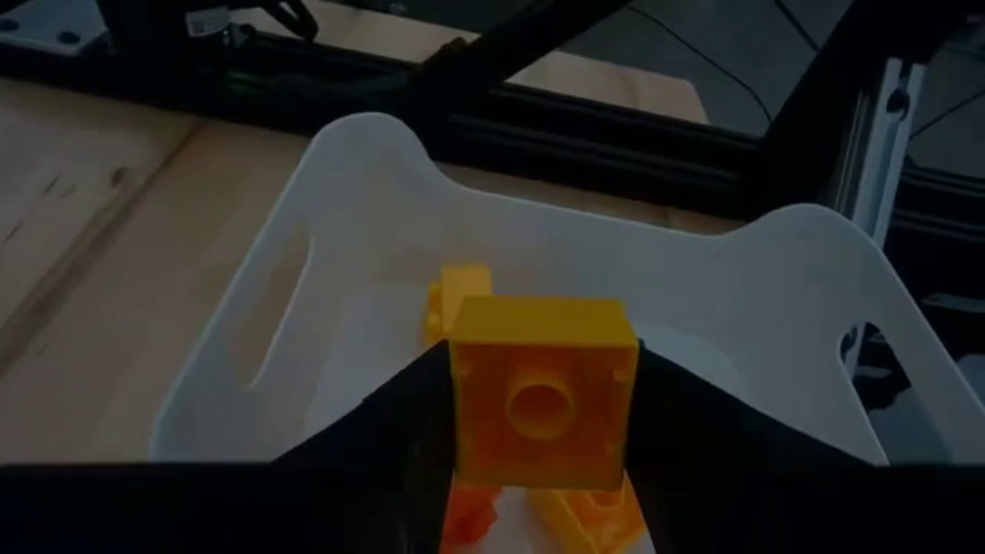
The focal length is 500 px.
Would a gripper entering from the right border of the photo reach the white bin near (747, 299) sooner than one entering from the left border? yes
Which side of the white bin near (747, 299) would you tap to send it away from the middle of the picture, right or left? left
